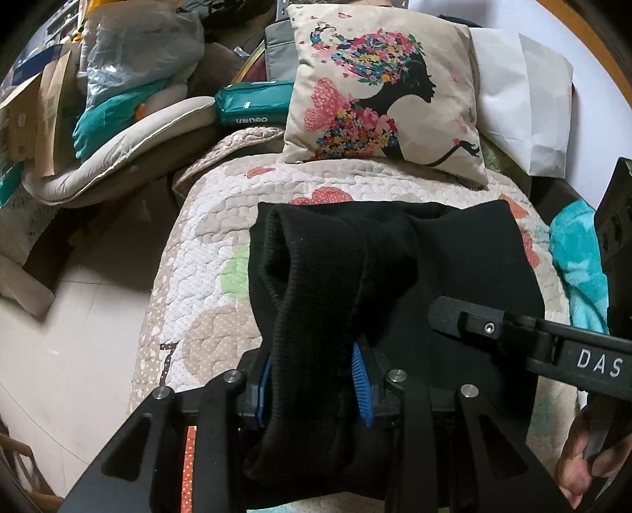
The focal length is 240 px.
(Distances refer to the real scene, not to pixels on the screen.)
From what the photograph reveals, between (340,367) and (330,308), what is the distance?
2.6cm

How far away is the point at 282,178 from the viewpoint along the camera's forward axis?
0.330 m

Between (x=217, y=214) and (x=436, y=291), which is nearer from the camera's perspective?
(x=436, y=291)

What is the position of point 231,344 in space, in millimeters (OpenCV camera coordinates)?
(-71, 67, 191)

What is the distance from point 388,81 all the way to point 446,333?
365mm

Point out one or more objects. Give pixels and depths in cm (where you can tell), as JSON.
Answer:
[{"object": "heart-patterned quilt", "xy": [198, 284], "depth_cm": 23.0}, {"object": "floor", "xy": [59, 355]}, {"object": "cushion", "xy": [119, 150]}, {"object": "black pants", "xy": [395, 276], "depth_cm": 11.5}, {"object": "teal blanket", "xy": [573, 257]}, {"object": "flower-print pillow", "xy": [387, 99], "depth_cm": 29.3}]

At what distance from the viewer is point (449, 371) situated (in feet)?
0.318

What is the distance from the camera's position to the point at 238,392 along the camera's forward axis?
6.9 centimetres

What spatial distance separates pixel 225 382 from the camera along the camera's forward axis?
0.069m

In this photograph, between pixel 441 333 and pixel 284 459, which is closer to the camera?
pixel 284 459

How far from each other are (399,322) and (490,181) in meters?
0.469

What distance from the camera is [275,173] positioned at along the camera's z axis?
1.118 feet

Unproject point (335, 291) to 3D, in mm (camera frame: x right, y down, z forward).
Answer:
(8, 10, 90)

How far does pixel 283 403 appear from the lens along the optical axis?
0.233ft

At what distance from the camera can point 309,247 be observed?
0.279ft

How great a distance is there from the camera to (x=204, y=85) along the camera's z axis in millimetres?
492

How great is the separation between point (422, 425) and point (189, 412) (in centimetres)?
6.9

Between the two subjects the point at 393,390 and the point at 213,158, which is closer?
the point at 393,390
